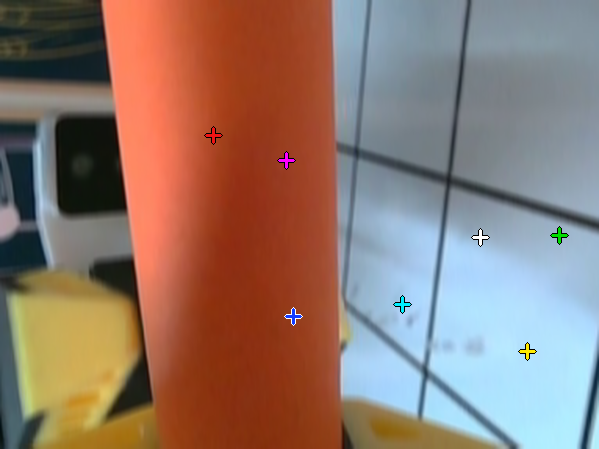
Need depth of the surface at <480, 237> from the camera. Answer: 28.4 centimeters
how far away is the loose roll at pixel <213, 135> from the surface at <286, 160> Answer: 0.8 centimeters
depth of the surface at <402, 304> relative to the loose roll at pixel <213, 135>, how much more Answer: 28.9 centimeters
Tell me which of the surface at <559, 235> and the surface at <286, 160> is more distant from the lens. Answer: The surface at <559, 235>
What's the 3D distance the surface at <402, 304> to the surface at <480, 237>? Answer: 7.7 centimeters
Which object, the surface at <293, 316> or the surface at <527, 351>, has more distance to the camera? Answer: The surface at <527, 351>
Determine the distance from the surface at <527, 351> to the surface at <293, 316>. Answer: 21.9 centimeters
